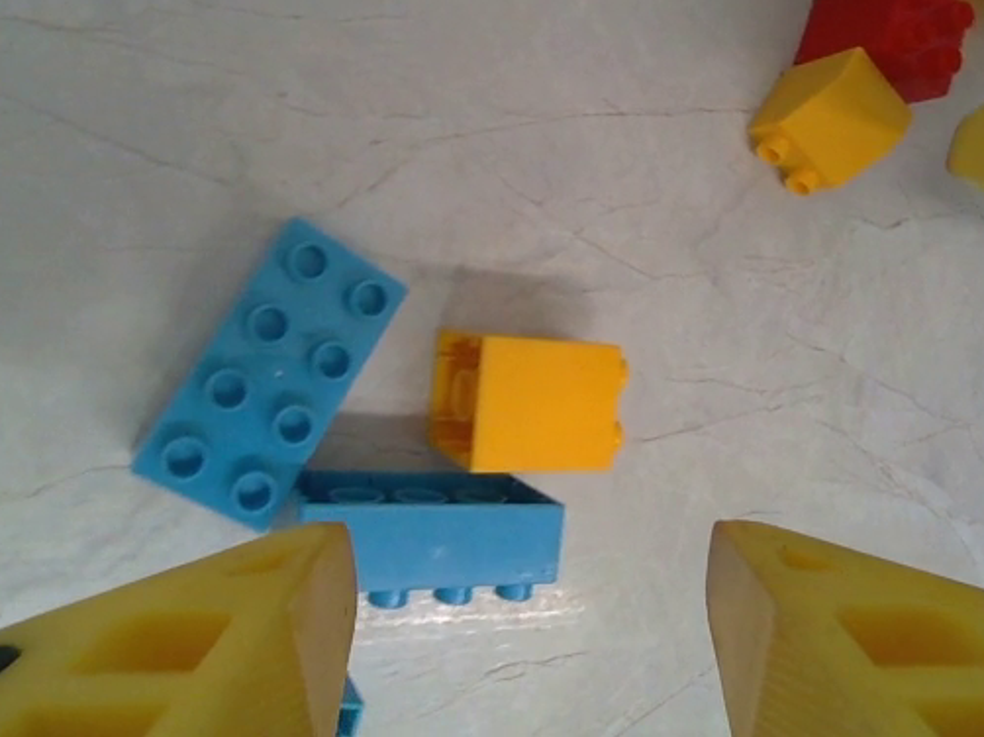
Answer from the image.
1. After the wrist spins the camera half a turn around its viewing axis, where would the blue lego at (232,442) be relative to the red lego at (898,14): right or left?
right
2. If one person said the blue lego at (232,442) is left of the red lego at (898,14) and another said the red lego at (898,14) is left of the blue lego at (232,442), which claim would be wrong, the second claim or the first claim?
the second claim
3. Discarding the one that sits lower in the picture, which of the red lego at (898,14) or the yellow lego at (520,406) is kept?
the red lego
